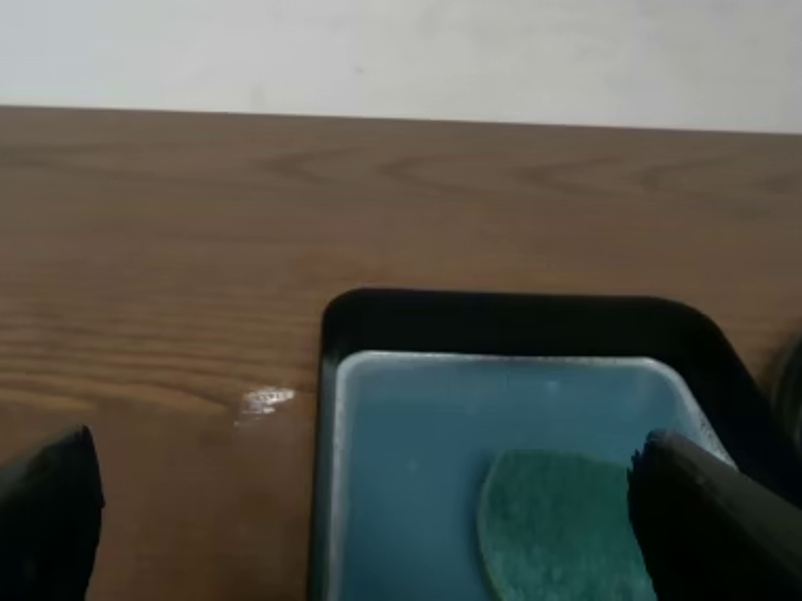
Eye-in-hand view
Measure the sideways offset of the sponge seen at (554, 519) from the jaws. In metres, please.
right 0.067 m
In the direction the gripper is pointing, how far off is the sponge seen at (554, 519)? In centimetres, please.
10.2 cm
